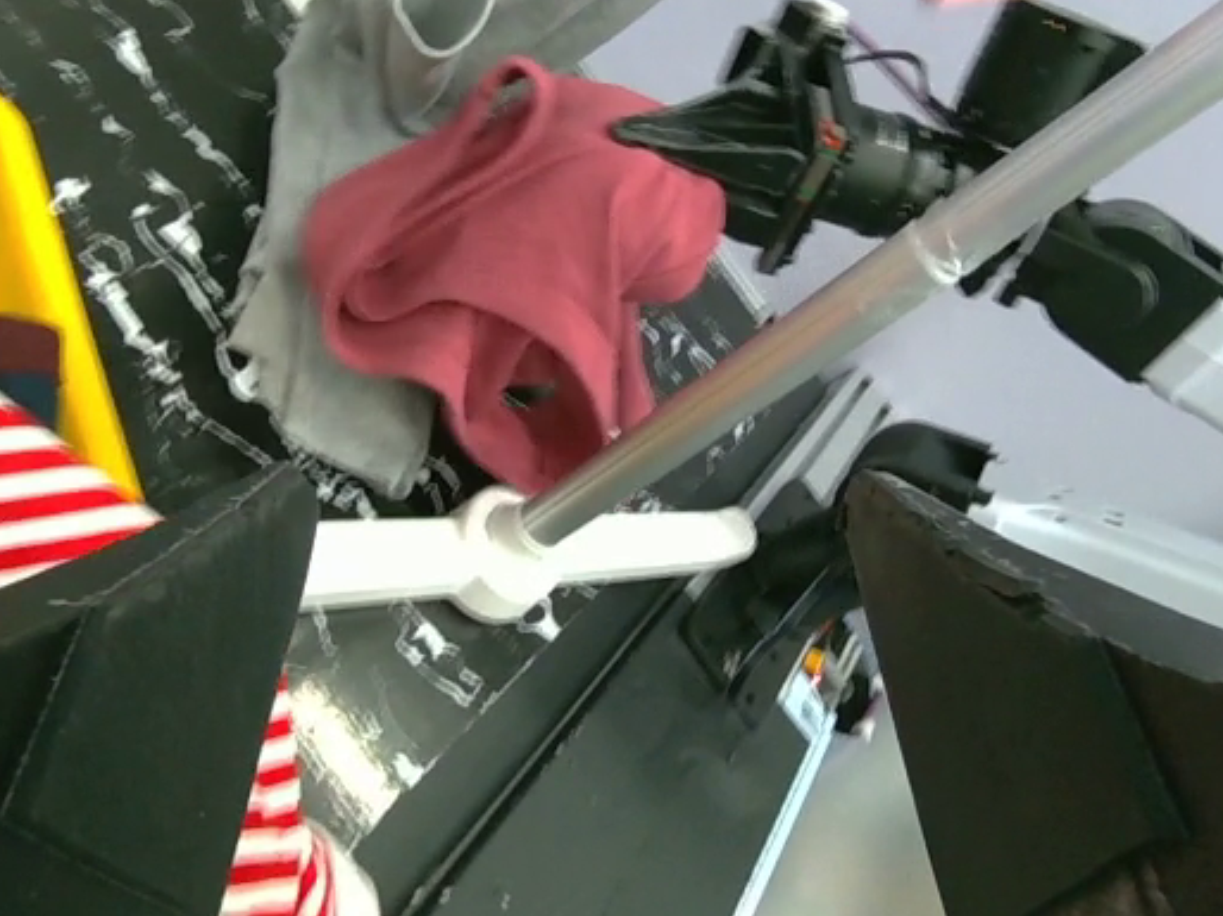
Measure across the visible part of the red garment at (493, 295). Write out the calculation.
Physical size ~ 15.3 cm
Edges: (386, 374), (675, 164)
Apparent size = sqrt((675 - 386)**2 + (374 - 164)**2) = 357 px
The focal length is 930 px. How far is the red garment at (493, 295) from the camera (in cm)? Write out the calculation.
Distance = focal length * physical size / apparent size = 930 * 15.3 / 357 = 39.9 cm
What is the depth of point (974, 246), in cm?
28.1
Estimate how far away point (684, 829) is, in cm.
44.6
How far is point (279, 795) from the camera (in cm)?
19.4
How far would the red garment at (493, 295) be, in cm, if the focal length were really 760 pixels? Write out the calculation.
Distance = focal length * physical size / apparent size = 760 * 15.3 / 357 = 32.6 cm
